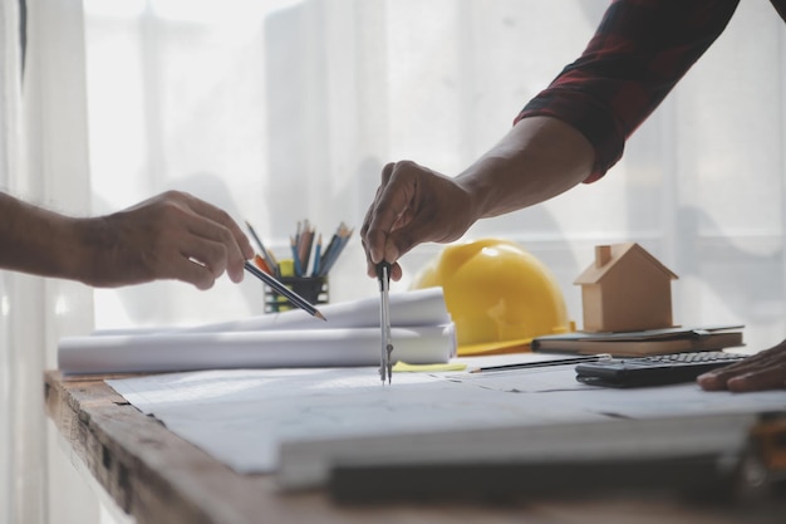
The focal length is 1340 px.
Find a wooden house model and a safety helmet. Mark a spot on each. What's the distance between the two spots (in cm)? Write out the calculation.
Wooden house model: at (625, 290), depth ≈ 195.6 cm
Safety helmet: at (496, 295), depth ≈ 199.6 cm
Difference in the image plane ≈ 18.5 cm
Depth difference = 199.6 - 195.6 = 4.0 cm
Total distance = sqrt(difference in the image plane^2 + depth difference^2) = sqrt(18.5^2 + 4.0^2) = 18.9 cm
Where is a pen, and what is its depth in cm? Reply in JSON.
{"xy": [544, 363], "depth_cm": 171.0}
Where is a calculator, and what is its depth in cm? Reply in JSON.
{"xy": [653, 368], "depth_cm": 143.4}
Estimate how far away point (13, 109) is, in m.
2.453
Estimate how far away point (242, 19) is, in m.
2.660
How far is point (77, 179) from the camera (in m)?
2.539
